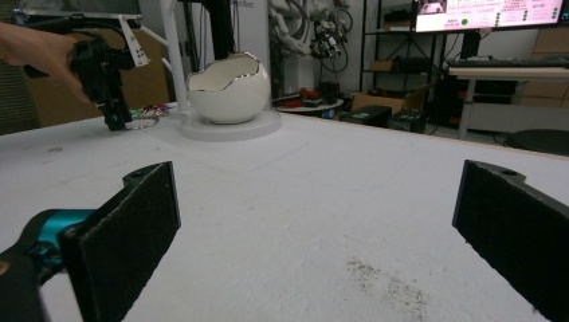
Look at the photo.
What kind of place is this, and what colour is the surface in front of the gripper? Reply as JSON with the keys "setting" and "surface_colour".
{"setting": "indoor workshop or lab", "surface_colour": "white"}
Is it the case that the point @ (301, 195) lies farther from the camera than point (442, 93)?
No
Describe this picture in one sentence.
Two black gripper jaws frame a white tabletop with a white bowl with a jagged rim at the back, a hand holding a black device on the left, and a cluttered workspace with shelves and a lit screen behind.
